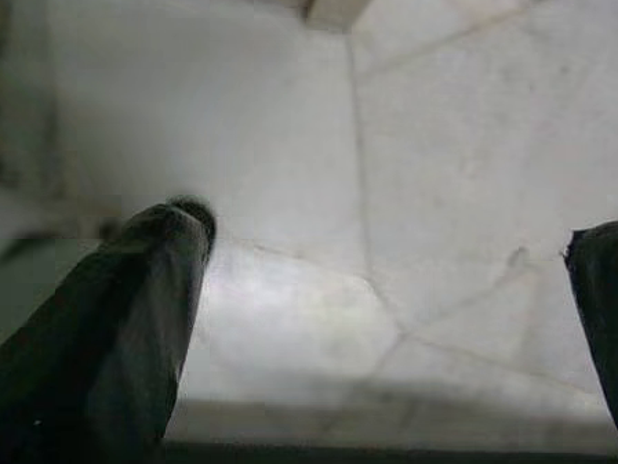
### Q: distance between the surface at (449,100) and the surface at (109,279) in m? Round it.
0.64 m

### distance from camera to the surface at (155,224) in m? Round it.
0.09 m

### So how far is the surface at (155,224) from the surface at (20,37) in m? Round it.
0.58 m

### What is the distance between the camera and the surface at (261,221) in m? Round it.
0.62 m

